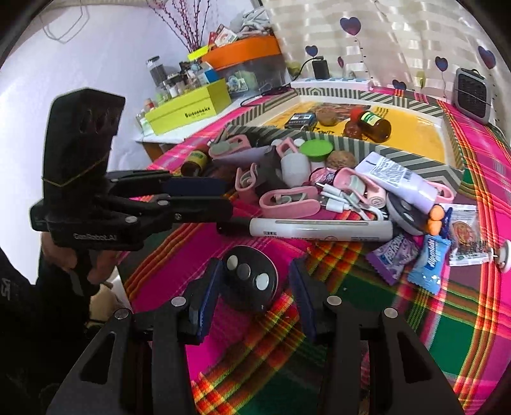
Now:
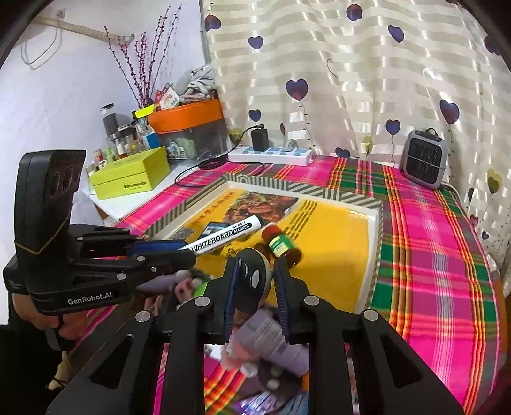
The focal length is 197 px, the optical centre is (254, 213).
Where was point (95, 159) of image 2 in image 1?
[145, 107]
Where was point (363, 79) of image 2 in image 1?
[409, 21]
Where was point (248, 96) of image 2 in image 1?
[304, 34]
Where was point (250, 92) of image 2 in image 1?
[305, 30]
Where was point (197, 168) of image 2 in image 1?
[261, 96]
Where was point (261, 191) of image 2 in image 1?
[333, 101]
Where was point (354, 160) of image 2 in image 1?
[410, 92]
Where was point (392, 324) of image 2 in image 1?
[478, 195]
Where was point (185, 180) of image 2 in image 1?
[251, 103]
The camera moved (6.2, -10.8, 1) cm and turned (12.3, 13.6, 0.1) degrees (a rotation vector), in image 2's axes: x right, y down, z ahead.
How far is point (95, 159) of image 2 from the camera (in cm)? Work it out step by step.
Match in image 1: (145, 107)
Lens distortion: too large to triangulate
Estimated depth ≈ 76.3 cm
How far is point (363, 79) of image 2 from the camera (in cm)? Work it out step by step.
Match in image 1: (409, 21)
Lens distortion: too large to triangulate
Estimated depth ≈ 36.6 cm
